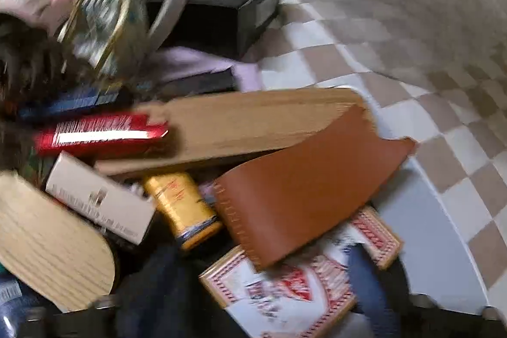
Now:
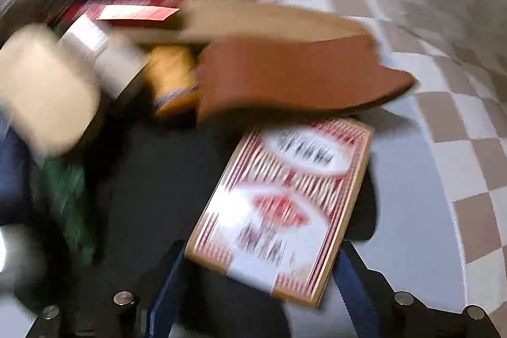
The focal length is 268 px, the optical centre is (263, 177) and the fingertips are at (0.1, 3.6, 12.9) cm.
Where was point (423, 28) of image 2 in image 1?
[398, 67]
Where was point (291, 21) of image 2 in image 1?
[284, 112]
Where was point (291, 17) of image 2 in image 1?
[282, 106]
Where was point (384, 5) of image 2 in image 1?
[358, 52]
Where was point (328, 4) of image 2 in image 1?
[306, 70]
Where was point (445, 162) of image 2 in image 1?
[453, 208]
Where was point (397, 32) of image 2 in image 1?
[378, 81]
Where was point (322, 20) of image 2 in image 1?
[313, 100]
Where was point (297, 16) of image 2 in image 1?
[287, 103]
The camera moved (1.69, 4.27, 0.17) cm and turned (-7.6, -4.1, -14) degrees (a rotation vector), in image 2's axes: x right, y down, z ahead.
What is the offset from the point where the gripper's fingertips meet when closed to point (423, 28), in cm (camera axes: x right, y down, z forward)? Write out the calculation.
In image 1: (398, 67)
Lens distortion: too large to triangulate
Depth by eye ≈ 18.2 cm
Right of the camera ≈ 14.4 cm
Down from the camera ≈ -13.5 cm
Offset = (right, down, depth) − fingertips = (14.4, -13.5, 18.2) − (0.1, 3.6, 12.9) = (14.3, -17.1, 5.3) cm
Would closing now pinch that exact spot? no
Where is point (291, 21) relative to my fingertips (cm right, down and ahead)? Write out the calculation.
In image 1: (284, 112)
Lens distortion: too large to triangulate
Depth by eye ≈ 13.9 cm
Right of the camera ≈ 1.7 cm
Down from the camera ≈ -9.2 cm
Offset = (right, down, depth) − fingertips = (1.7, -9.2, 13.9) − (0.1, 3.6, 12.9) = (1.6, -12.8, 1.0) cm
Would closing now pinch that exact spot? no
